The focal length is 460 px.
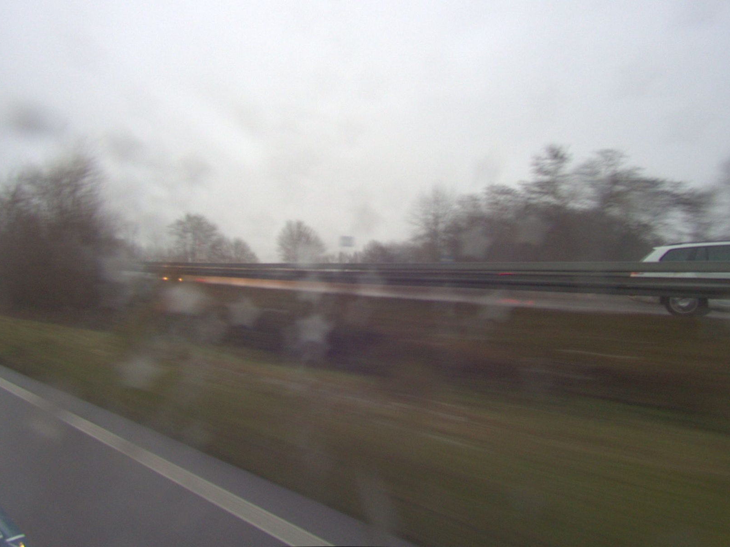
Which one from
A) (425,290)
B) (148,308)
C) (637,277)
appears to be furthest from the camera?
(148,308)

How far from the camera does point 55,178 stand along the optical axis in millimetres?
21252

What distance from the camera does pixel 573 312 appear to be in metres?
7.79

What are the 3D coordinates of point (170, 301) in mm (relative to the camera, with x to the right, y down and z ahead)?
(-6720, 937, 15382)

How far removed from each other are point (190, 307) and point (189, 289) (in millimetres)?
2351

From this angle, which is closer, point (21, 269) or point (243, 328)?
point (243, 328)

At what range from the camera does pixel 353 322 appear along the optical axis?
9795mm

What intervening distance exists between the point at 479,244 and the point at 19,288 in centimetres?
2483

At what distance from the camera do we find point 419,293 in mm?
10006

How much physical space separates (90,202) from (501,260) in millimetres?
16524

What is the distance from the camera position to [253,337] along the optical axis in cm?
1052

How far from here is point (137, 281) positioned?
2036cm

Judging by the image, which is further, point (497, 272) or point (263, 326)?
point (263, 326)

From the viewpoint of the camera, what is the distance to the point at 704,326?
657 centimetres

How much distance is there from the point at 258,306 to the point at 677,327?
30.9ft

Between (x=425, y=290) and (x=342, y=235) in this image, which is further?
(x=342, y=235)

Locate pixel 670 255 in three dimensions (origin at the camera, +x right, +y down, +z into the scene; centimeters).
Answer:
(464, -27, 721)

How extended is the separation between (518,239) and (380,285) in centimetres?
338

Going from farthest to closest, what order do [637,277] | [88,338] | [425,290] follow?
1. [88,338]
2. [425,290]
3. [637,277]

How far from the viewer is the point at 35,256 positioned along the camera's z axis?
803 inches

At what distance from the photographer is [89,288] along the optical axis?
1916cm

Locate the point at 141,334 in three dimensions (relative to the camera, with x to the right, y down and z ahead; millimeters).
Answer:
(-6358, 1687, 12586)

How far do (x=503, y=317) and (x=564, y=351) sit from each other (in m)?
1.53
